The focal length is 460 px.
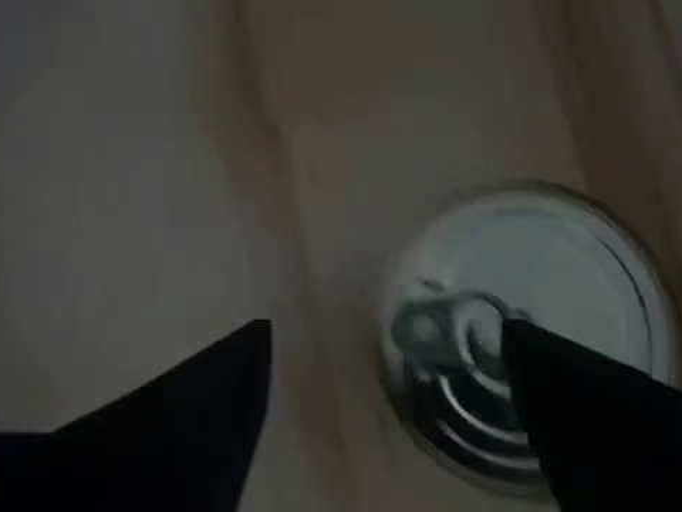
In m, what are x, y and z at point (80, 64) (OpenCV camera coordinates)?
(-0.101, -0.074, 0.179)

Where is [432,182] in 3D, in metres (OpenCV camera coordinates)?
(0.035, -0.028, 0.174)

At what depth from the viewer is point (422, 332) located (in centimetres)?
16.3

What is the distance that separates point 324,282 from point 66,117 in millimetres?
116

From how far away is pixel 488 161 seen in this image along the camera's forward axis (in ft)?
0.577

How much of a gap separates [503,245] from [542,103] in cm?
6.1

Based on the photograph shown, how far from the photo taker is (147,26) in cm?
18.2

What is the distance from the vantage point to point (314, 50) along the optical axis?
181mm

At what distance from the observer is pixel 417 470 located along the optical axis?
158mm

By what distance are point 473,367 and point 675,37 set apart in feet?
0.521

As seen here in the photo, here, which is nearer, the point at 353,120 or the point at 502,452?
the point at 502,452

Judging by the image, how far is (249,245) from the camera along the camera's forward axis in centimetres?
16.9

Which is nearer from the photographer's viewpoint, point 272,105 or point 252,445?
point 252,445

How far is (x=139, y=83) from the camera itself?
178 millimetres

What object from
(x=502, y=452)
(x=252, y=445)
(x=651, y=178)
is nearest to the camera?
(x=252, y=445)

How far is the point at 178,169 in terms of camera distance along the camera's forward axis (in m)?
0.173

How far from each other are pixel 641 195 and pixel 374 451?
0.139 metres

